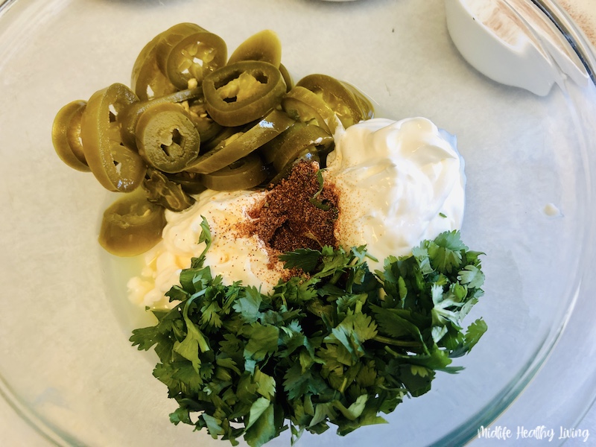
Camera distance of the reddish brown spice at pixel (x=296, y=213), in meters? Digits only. 0.215
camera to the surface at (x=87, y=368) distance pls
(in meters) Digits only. 0.238
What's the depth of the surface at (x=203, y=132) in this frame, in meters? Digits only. 0.221
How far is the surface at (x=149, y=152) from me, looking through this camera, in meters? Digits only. 0.210
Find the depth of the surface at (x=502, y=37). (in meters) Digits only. 0.240
